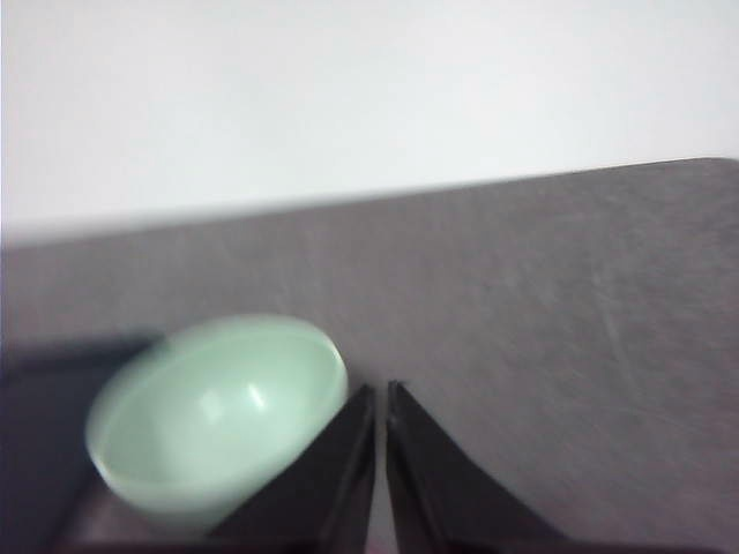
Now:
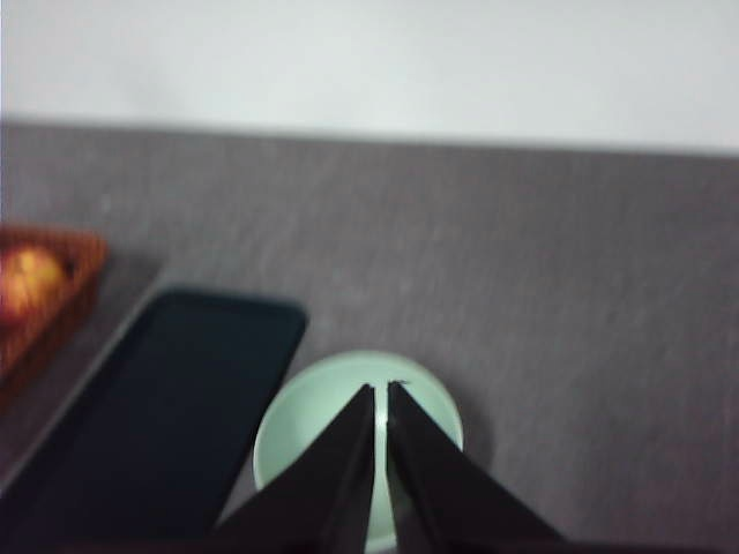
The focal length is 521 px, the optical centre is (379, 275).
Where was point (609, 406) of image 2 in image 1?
[500, 348]
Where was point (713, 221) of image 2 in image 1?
[557, 214]
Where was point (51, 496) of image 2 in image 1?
out of view
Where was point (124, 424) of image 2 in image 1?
out of view
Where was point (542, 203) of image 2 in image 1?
[407, 229]
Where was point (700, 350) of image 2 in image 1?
[572, 292]
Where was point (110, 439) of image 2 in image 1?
out of view
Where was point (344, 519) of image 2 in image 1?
on the gripper
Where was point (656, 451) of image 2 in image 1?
[554, 370]
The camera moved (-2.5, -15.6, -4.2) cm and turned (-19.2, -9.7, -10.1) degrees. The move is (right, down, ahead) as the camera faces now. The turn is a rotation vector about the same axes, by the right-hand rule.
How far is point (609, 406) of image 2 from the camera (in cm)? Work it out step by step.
Same point in image 1: (500, 348)
Lens distortion: small
Without the rotation = (500, 348) rotated by (19.2, 9.7, 10.1) degrees = (599, 201)
Disparity in y = 201 - 406 = -205 px
Pixels from centre = 201 - 275 = -74 px
Depth = (focal length * move down - pixels from centre * move ahead) / disparity = (521 * (-15.6) - (-74) * (-4.2)) / (-205) = (-8127.6 - 310.8) / (-205) = -8438.4 / (-205) = 41.2 cm
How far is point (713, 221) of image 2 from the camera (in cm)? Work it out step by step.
Same point in image 1: (557, 214)
Lens distortion: small
Without the rotation = (557, 214) rotated by (19.2, 9.7, 10.1) degrees = (713, 58)
Disparity in y = 58 - 221 = -163 px
Pixels from centre = 58 - 275 = -217 px
Depth = (focal length * move down - pixels from centre * move ahead) / disparity = (521 * (-15.6) - (-217) * (-4.2)) / (-163) = (-8127.6 - 911.4) / (-163) = -9039 / (-163) = 55.5 cm
